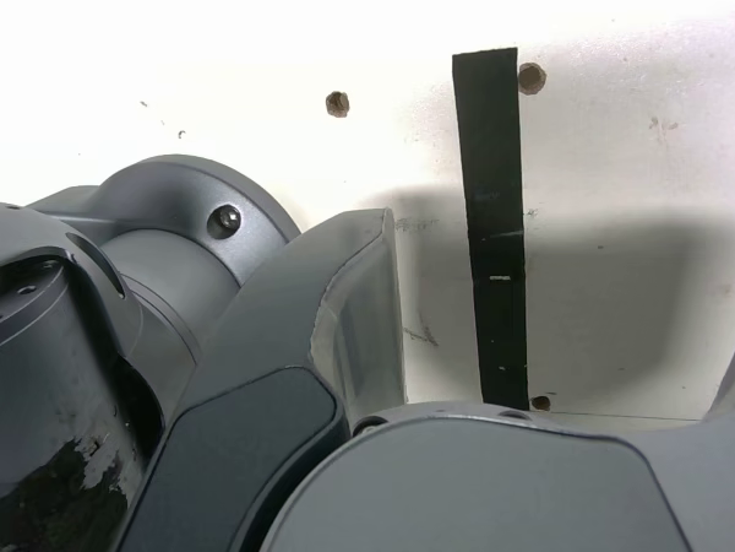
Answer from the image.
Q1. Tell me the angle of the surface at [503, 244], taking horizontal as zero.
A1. 0°.

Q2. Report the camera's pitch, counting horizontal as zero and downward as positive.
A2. 56°.

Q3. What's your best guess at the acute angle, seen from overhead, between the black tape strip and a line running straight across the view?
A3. 79°.

